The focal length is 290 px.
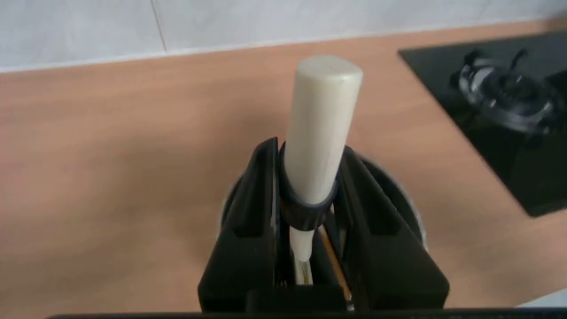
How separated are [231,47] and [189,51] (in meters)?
0.091

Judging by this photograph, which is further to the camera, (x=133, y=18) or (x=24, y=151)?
(x=133, y=18)

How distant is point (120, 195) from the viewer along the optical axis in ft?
1.350

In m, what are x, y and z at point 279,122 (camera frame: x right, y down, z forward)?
(-0.006, -0.071, 0.520)

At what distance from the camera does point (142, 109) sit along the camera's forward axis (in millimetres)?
504

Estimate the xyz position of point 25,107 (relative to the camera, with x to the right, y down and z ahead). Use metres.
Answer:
(-0.431, -0.091, 0.474)

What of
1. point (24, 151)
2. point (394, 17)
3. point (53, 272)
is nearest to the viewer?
point (53, 272)

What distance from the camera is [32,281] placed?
338 millimetres

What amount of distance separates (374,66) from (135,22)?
0.467m

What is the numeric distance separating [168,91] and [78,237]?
0.288 m

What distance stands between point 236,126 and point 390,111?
27.1cm

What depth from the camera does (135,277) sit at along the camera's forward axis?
35.5 cm

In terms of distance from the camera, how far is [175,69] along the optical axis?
572 millimetres

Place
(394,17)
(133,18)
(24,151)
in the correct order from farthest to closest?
(394,17)
(133,18)
(24,151)

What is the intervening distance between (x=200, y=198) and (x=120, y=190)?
115 mm

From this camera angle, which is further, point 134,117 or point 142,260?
point 134,117

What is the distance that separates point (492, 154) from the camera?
456 mm

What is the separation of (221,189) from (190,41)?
0.345 metres

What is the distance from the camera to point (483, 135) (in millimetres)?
478

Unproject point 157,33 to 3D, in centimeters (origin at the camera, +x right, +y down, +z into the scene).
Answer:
(-24.7, -25.4, 56.2)

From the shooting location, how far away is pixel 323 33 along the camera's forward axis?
657 millimetres

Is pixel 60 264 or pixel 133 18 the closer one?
pixel 60 264

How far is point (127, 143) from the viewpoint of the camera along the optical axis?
1.516 ft
